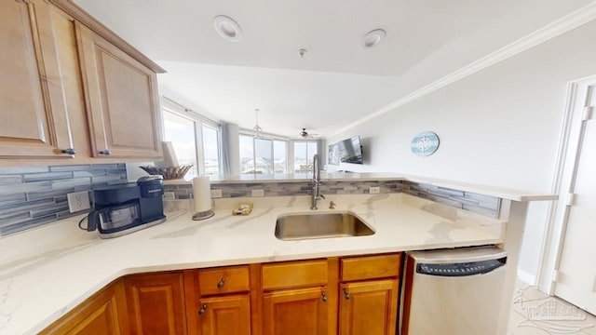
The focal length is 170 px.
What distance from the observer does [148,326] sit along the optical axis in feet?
2.50

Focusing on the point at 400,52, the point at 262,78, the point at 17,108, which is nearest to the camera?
the point at 17,108

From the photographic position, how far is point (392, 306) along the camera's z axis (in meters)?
0.91

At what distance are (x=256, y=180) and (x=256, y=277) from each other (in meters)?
0.73

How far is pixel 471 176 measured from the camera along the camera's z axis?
82.7 inches

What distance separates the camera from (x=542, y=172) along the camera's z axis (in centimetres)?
154

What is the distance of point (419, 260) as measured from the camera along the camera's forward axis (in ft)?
2.75

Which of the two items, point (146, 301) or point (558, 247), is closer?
point (146, 301)

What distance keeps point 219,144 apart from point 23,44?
14.4 feet

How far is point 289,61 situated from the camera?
1.59m

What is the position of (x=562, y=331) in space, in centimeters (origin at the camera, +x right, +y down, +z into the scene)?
(197, 123, 126)

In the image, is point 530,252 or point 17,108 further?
point 530,252

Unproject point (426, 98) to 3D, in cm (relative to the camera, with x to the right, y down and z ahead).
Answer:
(204, -110, 267)

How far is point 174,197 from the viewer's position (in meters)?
1.31

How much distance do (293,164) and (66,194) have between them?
7184mm

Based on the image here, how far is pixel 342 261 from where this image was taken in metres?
0.84

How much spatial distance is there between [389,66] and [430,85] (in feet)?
4.73

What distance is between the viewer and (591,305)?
1368 millimetres

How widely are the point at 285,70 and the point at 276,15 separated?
37.7 inches

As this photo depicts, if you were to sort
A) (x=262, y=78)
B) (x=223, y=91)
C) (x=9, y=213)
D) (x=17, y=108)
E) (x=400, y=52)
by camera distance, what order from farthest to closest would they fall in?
1. (x=223, y=91)
2. (x=262, y=78)
3. (x=400, y=52)
4. (x=9, y=213)
5. (x=17, y=108)

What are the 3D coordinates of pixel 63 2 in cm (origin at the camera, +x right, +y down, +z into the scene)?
(-94, -66, 68)

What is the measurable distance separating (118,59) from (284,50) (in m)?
1.07

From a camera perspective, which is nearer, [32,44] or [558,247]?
[32,44]
